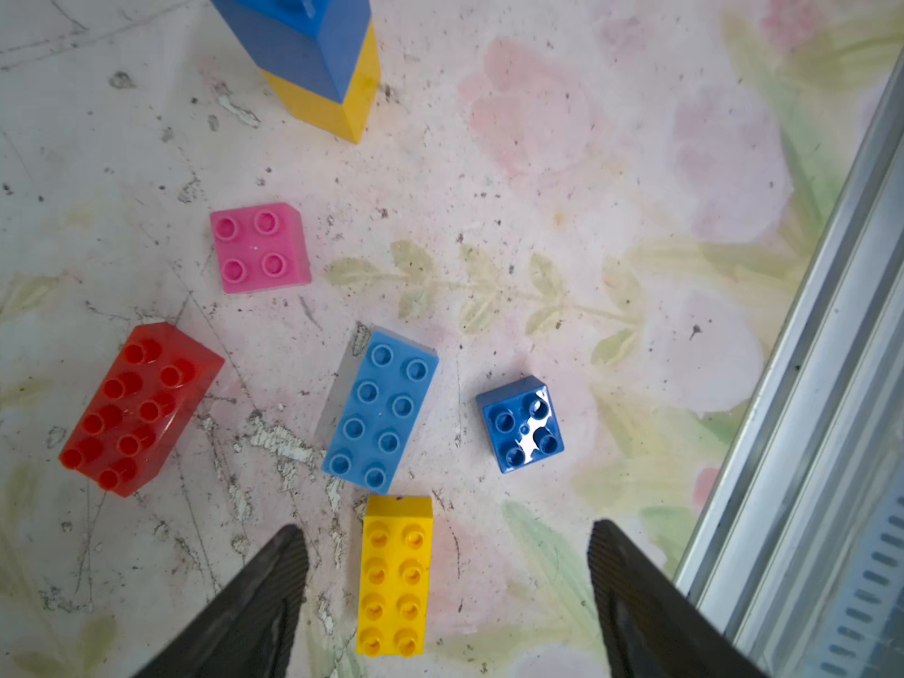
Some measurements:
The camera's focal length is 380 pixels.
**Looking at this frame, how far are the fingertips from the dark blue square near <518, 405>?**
3.4in.

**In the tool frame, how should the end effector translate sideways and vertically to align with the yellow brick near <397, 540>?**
0.9in to the left; 2.8in down.

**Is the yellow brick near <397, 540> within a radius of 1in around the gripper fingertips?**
No.

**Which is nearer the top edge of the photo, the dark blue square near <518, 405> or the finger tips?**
The dark blue square near <518, 405>.

